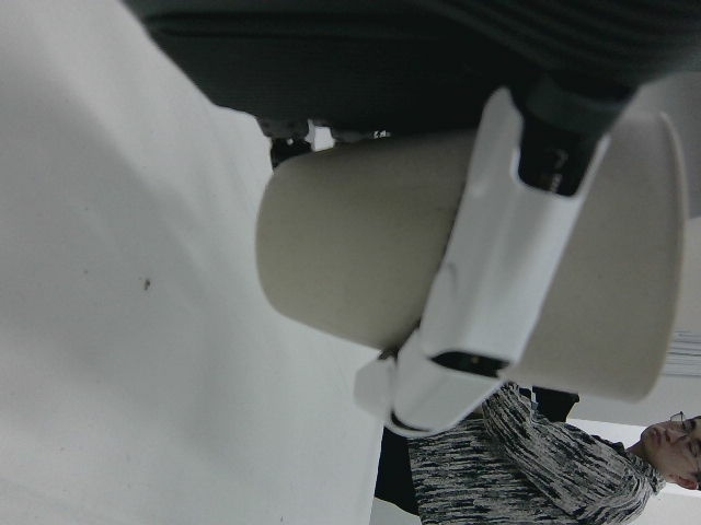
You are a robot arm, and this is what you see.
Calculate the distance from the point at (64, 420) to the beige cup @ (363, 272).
About 223 millimetres.
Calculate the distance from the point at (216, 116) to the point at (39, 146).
About 168 millimetres.
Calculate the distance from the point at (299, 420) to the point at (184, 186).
About 370 millimetres.
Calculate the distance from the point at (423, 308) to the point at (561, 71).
About 54 millimetres.
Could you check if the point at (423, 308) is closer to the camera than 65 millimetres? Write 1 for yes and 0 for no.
0
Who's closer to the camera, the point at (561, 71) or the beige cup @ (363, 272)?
The point at (561, 71).
